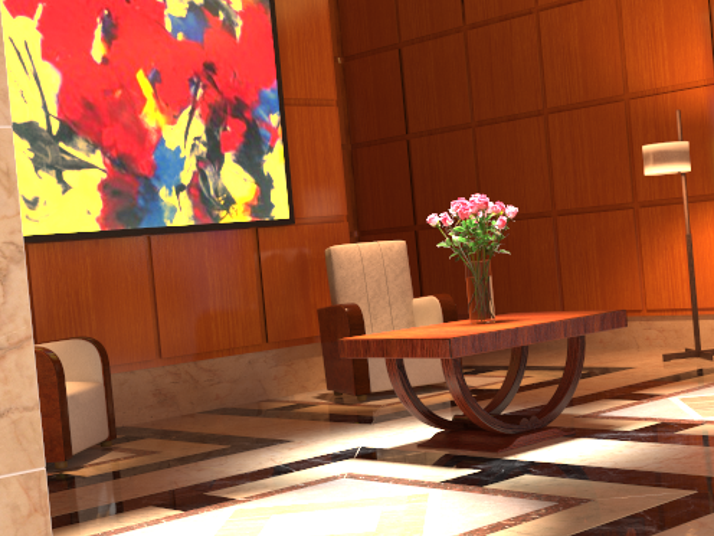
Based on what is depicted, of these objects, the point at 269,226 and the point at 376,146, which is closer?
the point at 269,226

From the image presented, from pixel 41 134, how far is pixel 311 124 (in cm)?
201

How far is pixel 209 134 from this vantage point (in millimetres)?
8085

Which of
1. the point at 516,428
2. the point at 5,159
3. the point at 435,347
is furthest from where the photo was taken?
the point at 516,428

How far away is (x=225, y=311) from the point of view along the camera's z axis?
26.8 ft

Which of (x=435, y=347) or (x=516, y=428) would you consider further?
(x=516, y=428)

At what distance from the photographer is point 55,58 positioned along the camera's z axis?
24.4ft

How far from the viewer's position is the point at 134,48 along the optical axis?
7.77 meters

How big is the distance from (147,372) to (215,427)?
0.80 m

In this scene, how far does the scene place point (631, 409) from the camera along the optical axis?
6348mm

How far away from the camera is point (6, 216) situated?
7.36ft

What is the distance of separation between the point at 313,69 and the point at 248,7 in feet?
2.15

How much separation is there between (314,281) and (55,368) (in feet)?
9.03

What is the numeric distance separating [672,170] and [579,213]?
1726 millimetres

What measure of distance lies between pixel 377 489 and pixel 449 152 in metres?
6.19

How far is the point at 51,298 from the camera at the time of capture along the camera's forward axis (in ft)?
24.3

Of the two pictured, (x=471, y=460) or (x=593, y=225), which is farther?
(x=593, y=225)

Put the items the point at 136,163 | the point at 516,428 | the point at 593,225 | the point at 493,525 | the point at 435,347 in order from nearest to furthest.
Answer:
the point at 493,525 → the point at 435,347 → the point at 516,428 → the point at 136,163 → the point at 593,225

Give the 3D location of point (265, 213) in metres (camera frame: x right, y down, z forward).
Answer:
(-0.59, -0.35, 8.33)

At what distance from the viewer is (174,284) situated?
7.94m

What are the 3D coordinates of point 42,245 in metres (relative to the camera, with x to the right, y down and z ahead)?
(-1.79, -0.13, 7.40)

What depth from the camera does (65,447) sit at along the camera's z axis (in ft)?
20.3

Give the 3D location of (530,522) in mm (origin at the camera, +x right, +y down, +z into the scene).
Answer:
(560, 820, 4088)
